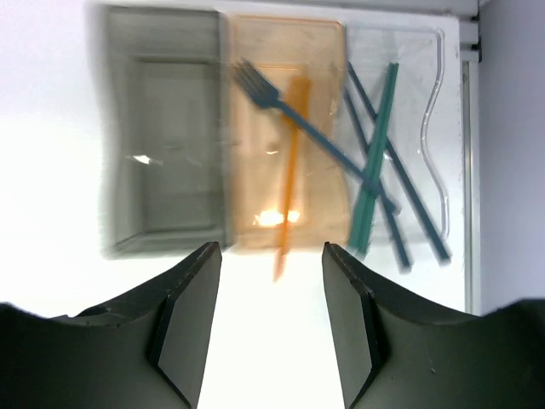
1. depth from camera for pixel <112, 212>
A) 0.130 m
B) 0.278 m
B
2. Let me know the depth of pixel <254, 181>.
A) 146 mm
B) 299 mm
B
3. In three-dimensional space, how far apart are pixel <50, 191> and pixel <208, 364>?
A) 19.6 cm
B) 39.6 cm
A
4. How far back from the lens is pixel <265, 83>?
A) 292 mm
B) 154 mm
A
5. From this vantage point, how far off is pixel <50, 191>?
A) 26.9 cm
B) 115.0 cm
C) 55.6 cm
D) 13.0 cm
A
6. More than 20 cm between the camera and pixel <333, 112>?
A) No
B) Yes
B
